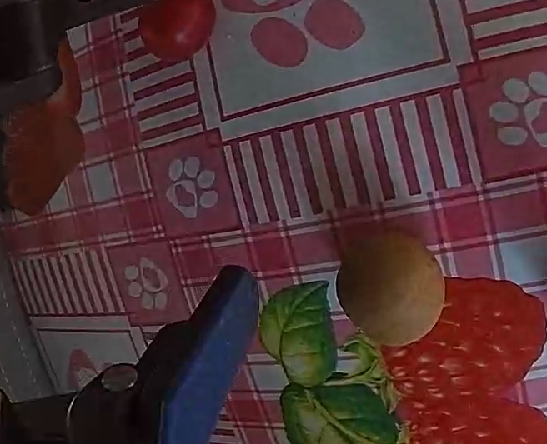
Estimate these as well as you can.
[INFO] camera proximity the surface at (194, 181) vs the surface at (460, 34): the surface at (460, 34)
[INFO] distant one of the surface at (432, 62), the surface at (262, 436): the surface at (262, 436)
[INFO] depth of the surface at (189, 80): 145 millimetres
